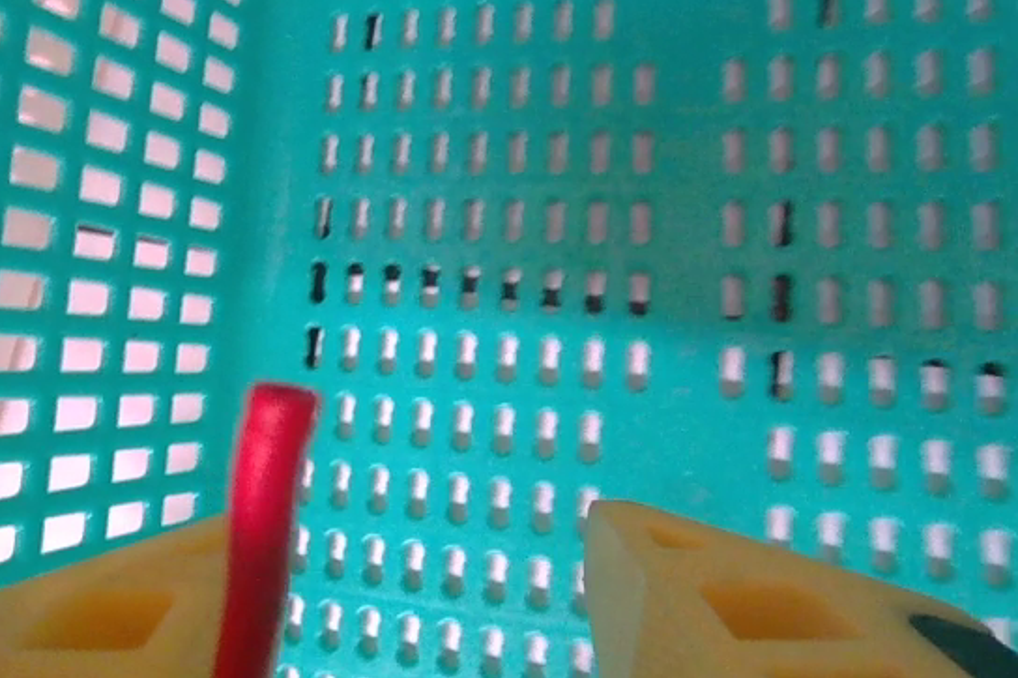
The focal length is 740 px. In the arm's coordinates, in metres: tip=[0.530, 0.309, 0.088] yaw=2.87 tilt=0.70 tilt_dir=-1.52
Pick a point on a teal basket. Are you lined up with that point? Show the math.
Teal basket: at (571, 141)
Spot straight below the gripper: (514, 490)
Gap right in the image ≈ 0.016 m
Gap up in the image ≈ 0.074 m
Image right, in the arm's axes = (cos(yaw), sin(yaw)) = (cos(2.87), sin(2.87)) = (-0.963, 0.268)
Image up, in the arm's axes = (-sin(yaw), cos(yaw)) = (-0.268, -0.963)
Move = gap right × image right + gap up × image up = 0.016 × (-0.963, 0.268) + 0.074 × (-0.268, -0.963) = (-0.035, -0.067) m
Goal = tip + move = (0.530, 0.309) + (-0.035, -0.067) = (0.495, 0.242) m
Length of the move = √((-0.035)² + (-0.067)²) = 0.076 m
Lined up (within 0.02 m)? 0.076 ≥ 0.02, so no
